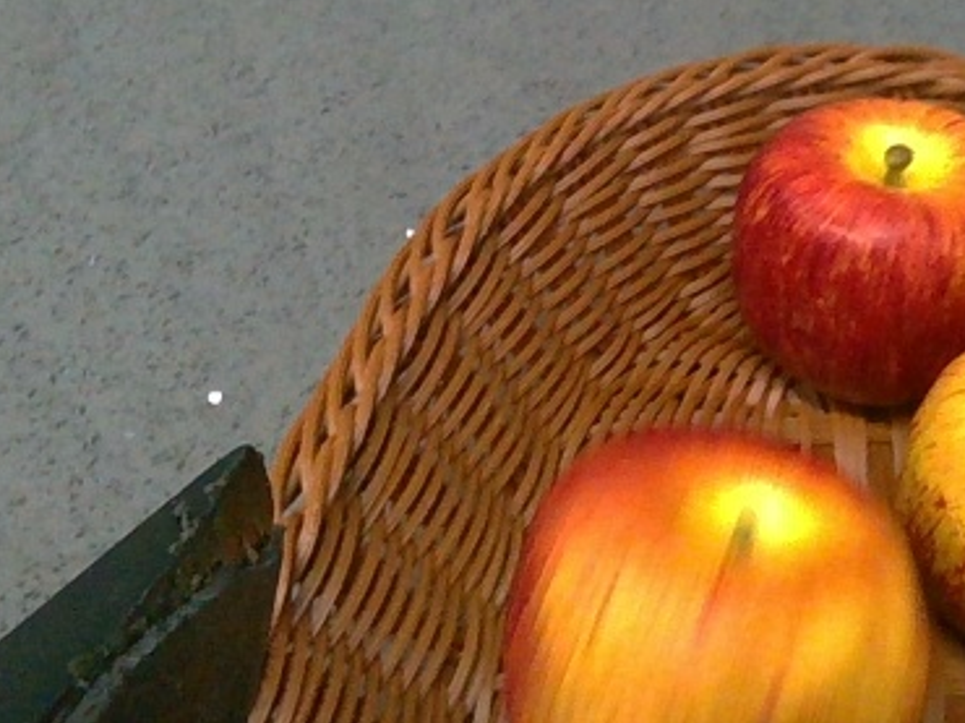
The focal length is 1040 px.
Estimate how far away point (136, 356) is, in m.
0.300
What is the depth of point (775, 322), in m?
0.247
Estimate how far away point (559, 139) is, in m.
0.267
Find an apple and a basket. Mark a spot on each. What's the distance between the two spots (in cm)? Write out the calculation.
Apple: at (718, 635), depth: about 14.5 cm
Basket: at (551, 314), depth: about 26.6 cm
Gap across the image: about 4.6 cm
Depth gap = 26.6 - 14.5 = 12.1 cm
Straight-line distance = sqrt(gap across the image^2 + depth gap^2) = sqrt(4.6^2 + 12.1^2) = 12.9 cm
